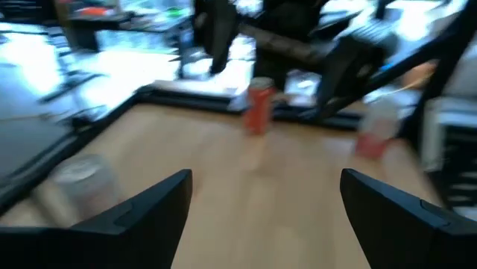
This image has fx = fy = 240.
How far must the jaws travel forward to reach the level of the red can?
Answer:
0.412 m
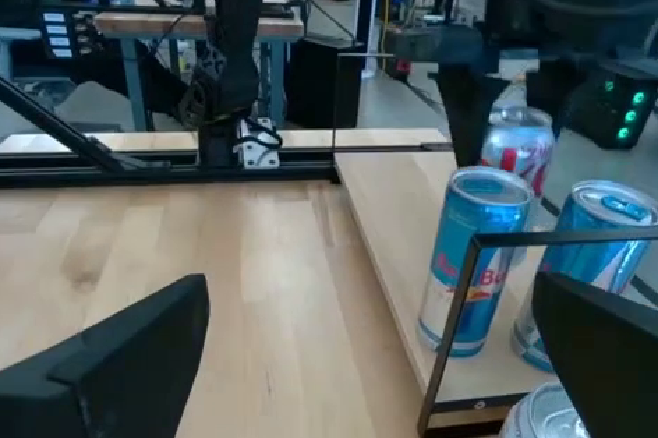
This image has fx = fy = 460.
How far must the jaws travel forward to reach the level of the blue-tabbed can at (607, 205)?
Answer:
0.165 m
